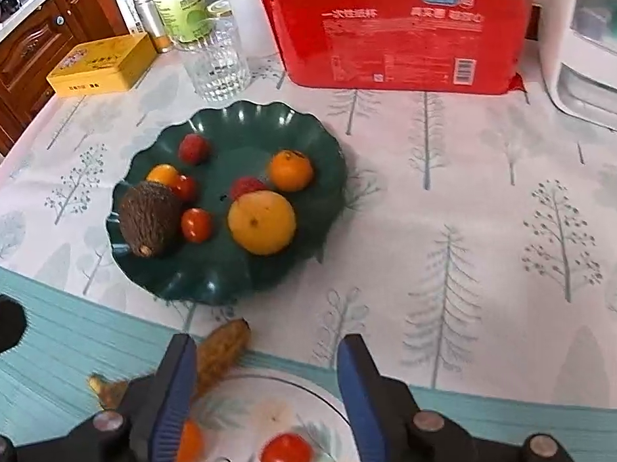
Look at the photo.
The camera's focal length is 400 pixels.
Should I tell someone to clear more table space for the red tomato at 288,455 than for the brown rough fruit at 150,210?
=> no
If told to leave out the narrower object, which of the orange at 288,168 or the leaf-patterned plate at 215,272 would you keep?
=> the leaf-patterned plate
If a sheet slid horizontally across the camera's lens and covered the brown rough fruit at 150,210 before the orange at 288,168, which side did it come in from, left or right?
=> left
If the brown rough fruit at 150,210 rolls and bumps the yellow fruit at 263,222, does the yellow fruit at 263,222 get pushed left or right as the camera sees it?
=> right
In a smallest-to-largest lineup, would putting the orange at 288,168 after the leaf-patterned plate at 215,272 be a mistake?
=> yes
